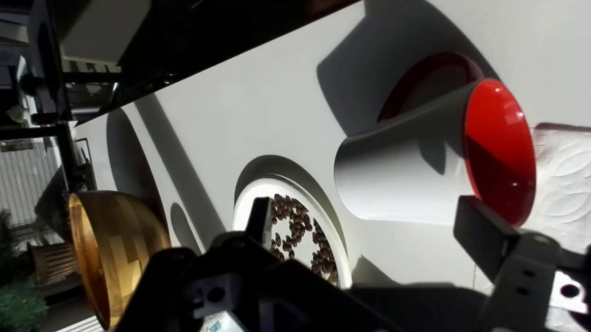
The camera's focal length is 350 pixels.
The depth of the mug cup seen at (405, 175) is 21 centimetres.
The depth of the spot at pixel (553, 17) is 21 centimetres.
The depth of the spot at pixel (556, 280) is 11 centimetres.
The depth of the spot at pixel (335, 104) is 35 centimetres.
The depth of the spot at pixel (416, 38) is 27 centimetres.
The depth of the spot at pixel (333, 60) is 34 centimetres.
